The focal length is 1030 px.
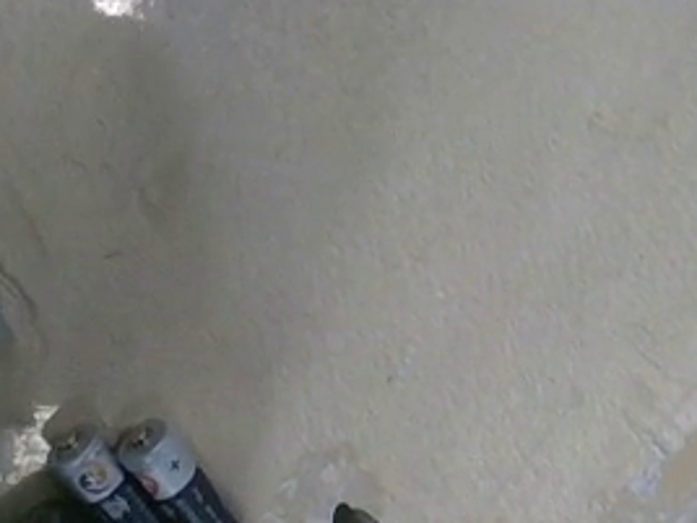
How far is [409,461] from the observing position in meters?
0.187

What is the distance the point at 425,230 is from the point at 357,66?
29 millimetres

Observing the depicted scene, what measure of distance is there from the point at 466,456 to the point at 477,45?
0.073 metres

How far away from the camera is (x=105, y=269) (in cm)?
15.6

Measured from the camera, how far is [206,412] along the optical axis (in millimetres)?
170

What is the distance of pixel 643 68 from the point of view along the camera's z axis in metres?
0.179

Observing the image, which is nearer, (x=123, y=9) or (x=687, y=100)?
(x=123, y=9)

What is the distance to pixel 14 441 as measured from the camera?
0.159 m

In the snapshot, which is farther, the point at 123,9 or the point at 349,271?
the point at 349,271

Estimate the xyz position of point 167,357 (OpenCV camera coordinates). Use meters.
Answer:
(-0.029, 0.015, 0.164)

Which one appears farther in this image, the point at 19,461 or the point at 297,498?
the point at 297,498

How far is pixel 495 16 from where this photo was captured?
16.7 cm

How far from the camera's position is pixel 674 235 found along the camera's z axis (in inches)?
7.55

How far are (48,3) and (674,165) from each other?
0.355 feet

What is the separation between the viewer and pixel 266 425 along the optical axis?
6.88 inches

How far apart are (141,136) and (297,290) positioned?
36 mm

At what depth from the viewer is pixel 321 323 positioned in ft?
0.566

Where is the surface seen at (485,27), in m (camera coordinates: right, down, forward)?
(0.020, -0.035, 0.167)

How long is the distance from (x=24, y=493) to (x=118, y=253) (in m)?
0.044

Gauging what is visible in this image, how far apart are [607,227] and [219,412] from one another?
74mm

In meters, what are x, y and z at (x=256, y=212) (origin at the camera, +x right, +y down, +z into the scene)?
(-0.015, -0.008, 0.163)
